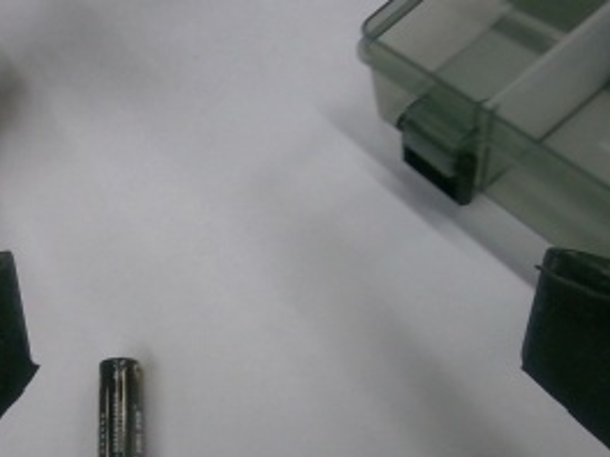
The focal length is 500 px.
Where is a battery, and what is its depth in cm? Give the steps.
Location: (121, 437)
Edge pixels: (98, 437), (142, 437)
Apparent span = 142 − 98 = 44 px
Actual span ≈ 1.4 cm
Distance from the camera = focal length × actual span / apparent span = 500 × 1.4 / 44 = 15.9 cm
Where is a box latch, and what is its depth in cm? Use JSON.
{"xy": [437, 162], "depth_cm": 14.7}
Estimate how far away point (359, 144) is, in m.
0.185
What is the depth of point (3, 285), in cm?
8.0
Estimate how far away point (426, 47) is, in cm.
17.0
